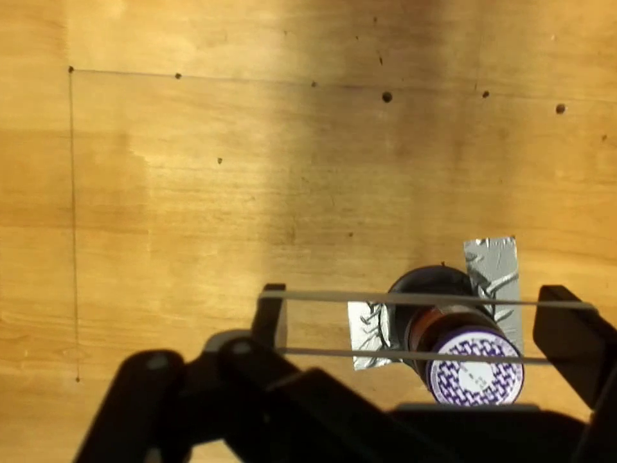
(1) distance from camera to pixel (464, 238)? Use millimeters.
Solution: about 441 mm
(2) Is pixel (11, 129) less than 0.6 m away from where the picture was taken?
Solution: yes
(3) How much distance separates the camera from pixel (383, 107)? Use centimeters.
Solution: about 43.4 cm
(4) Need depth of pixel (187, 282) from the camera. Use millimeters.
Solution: about 463 mm
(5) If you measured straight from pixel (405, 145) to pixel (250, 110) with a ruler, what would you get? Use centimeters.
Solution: about 14.9 cm
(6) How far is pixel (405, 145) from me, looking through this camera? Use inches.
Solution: about 17.2 in
